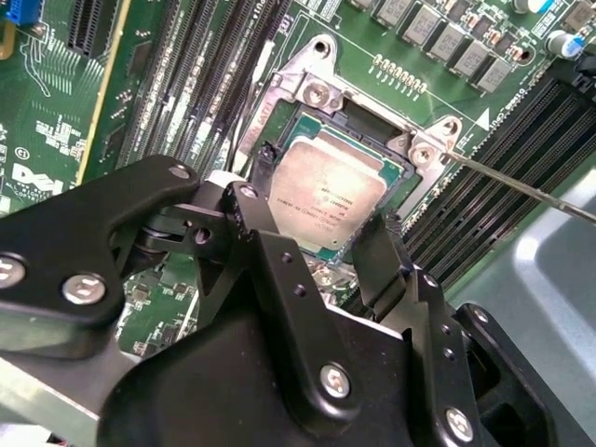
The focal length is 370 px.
**Question:** For this photo, is pixel (502,37) or pixel (284,292) closer to the camera? Reply in plain English.
**Answer:** Pixel (284,292) is nearer the lens.

**Question:** What's the camera's distance to pixel (434,53), in inches? No need to be exact. Reply in plain English.
**Answer:** Pixel (434,53) sits about 5 inches away.

**Question:** Compare the depth of pixel (472,259) and pixel (77,272); which is closer to the camera? Reply in plain English.
**Answer:** Pixel (77,272), I think.

